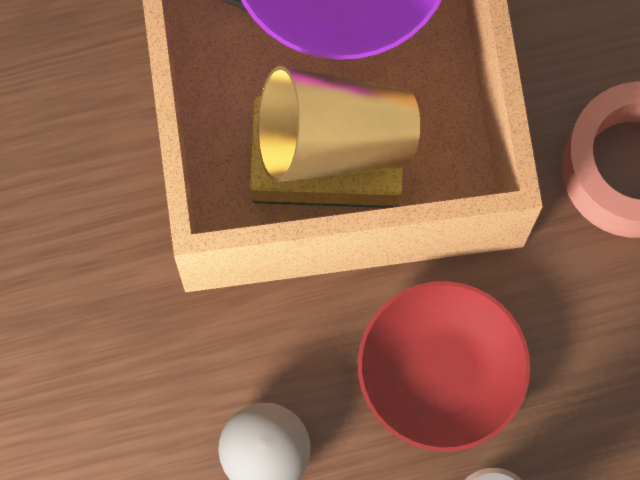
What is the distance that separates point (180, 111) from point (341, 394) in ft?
0.832

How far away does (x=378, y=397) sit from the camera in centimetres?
137.2

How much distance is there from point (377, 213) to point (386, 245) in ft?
0.184

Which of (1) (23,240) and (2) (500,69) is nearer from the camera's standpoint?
(2) (500,69)

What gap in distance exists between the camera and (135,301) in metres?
1.407

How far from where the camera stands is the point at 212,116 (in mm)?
1439

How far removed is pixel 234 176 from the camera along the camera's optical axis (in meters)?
1.428

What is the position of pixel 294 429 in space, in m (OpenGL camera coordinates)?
(-0.018, -0.136, -1.328)

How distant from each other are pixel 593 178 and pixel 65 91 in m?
0.413

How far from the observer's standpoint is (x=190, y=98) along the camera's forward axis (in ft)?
4.733

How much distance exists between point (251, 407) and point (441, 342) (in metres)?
0.158

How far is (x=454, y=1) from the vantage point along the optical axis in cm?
146.3

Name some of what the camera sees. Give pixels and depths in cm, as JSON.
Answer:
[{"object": "ball", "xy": [264, 444], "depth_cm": 131.4}, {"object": "bowl", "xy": [443, 366], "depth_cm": 139.2}]

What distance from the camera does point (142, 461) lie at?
1.378 metres

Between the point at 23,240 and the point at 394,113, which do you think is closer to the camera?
the point at 394,113

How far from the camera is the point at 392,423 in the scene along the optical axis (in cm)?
136.2

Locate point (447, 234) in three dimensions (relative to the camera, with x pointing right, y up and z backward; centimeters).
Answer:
(9.2, 0.4, -134.4)
